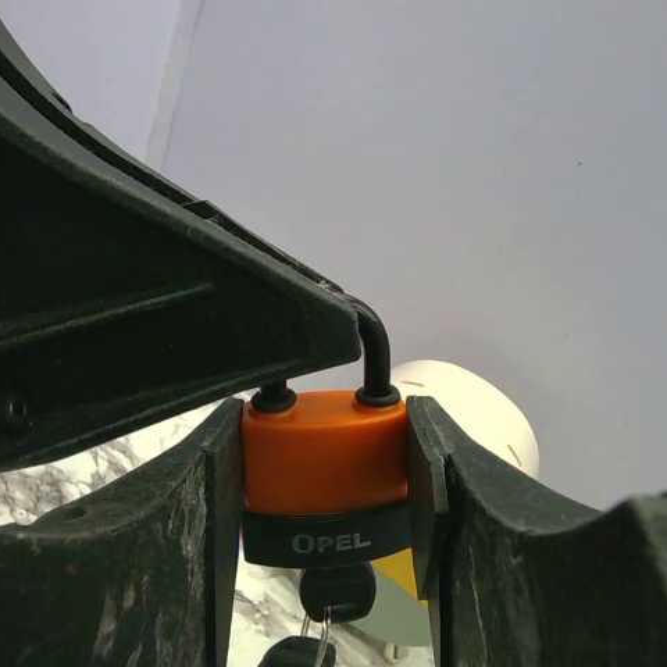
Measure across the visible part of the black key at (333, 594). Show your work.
Real span ≈ 2.1 cm
Edge pixels: (300, 599), (376, 589)
Apparent span = √((376 - 300)² + (599 - 589)²) = 77 px
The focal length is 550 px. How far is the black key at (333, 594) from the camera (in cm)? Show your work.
Depth = focal length × real span / apparent span = 550 × 2.1 / 77 = 15.0 cm
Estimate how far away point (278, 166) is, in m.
0.720
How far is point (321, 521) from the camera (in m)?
0.131
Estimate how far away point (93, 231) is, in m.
0.100
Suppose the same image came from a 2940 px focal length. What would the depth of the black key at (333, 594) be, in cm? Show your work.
Depth = focal length × real span / apparent span = 2940 × 2.1 / 77 = 80.2 cm
